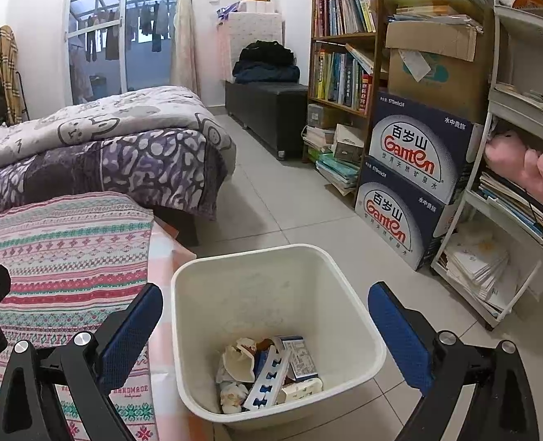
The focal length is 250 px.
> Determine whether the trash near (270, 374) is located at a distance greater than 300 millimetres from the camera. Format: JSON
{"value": true}
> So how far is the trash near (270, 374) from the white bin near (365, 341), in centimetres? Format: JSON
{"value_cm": 20.8}
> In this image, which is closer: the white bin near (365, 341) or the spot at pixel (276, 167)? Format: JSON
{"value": "white bin near (365, 341)"}
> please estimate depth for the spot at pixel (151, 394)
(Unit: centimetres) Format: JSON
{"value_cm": 18.0}
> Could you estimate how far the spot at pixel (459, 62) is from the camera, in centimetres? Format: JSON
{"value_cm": 39.6}
